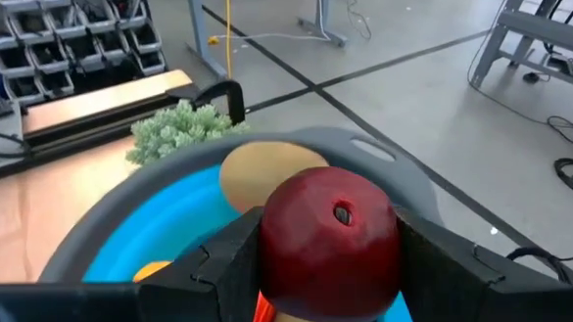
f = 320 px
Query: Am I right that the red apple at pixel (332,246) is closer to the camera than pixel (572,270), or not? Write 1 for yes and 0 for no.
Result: 1
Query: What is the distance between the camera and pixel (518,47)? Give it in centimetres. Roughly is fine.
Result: About 228cm.
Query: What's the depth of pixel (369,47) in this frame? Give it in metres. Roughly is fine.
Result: About 2.86m.
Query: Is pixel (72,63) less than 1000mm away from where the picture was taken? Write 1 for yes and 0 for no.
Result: 0
